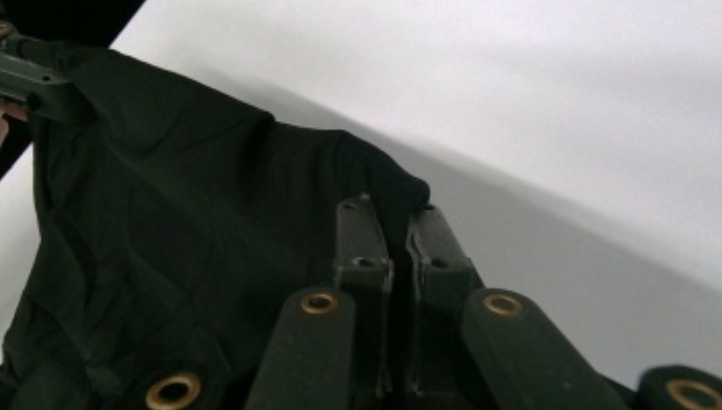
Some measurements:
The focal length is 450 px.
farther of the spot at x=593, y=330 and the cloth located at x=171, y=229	The cloth located at x=171, y=229
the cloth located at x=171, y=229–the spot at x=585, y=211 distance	0.159 m
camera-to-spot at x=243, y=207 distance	0.174 m
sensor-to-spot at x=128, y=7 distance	0.497 m
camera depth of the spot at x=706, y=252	0.116 m
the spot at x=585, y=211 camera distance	0.136 m
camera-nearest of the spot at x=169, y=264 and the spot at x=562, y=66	The spot at x=562, y=66
